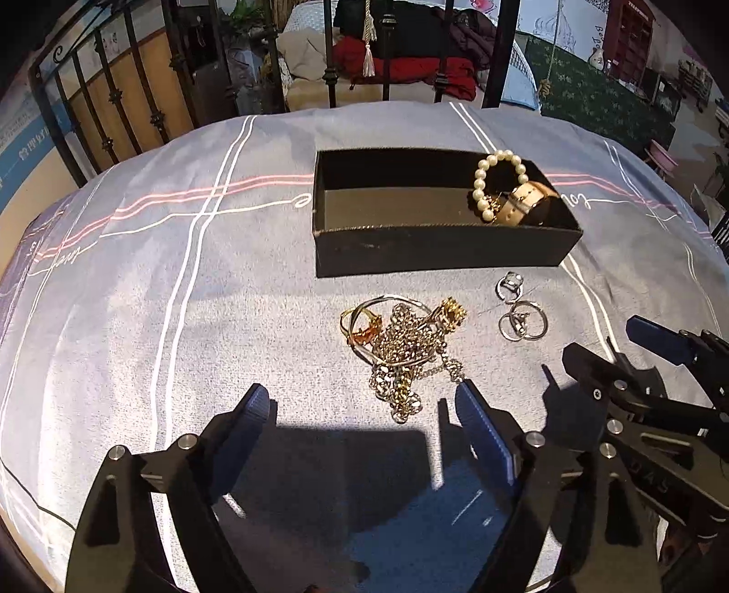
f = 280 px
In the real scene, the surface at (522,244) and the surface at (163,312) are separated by 25.6 cm, point to point.
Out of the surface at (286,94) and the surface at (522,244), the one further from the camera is the surface at (286,94).
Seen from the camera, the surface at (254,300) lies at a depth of 17.0 cm.
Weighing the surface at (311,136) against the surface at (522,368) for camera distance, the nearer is the surface at (522,368).
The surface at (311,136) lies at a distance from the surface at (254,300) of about 21.5 cm.
